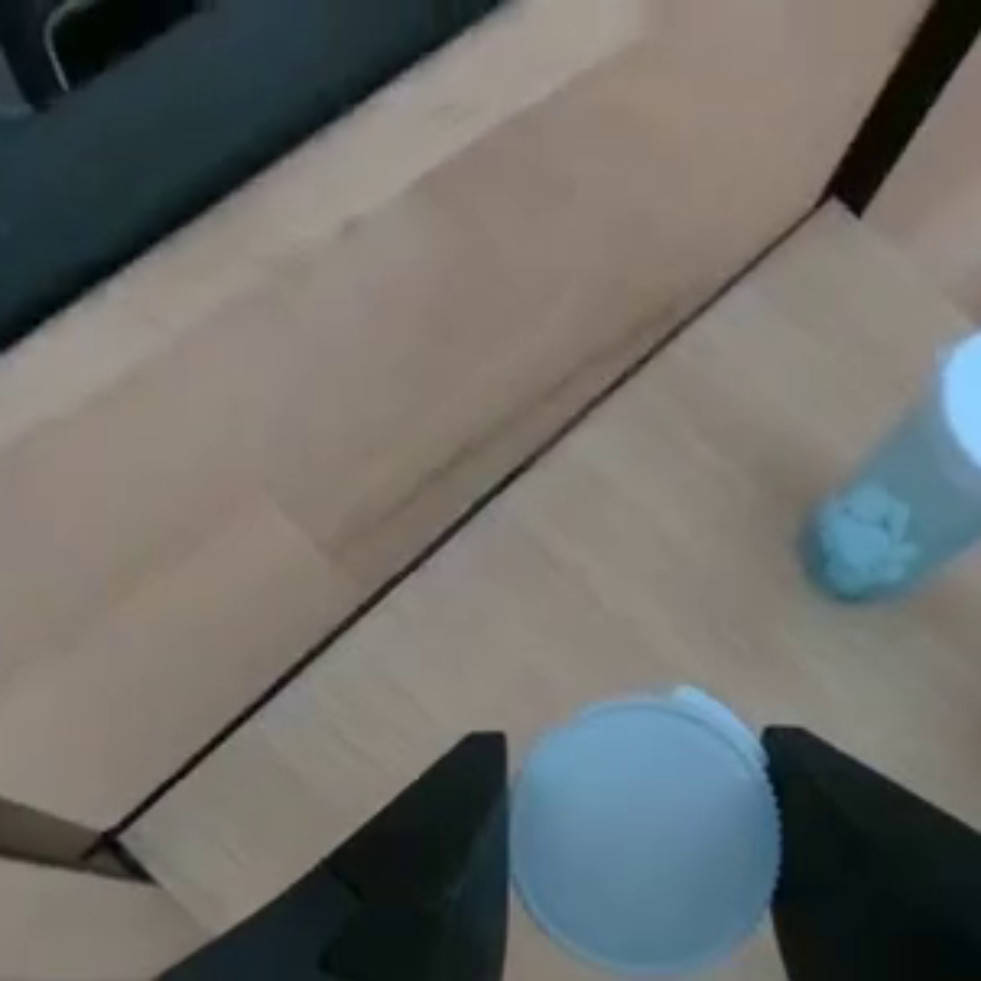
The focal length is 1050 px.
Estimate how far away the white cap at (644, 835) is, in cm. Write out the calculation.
Actual size ≈ 2.6 cm
Edge pixels: (644, 696), (644, 976)
Size in pixels = 976 - 696 = 280 px
Distance = focal length * actual size / size in pixels = 1050 * 2.6 / 280 = 9.8 cm
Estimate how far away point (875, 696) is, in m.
0.198
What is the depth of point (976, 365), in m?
0.150
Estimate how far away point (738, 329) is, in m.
0.218
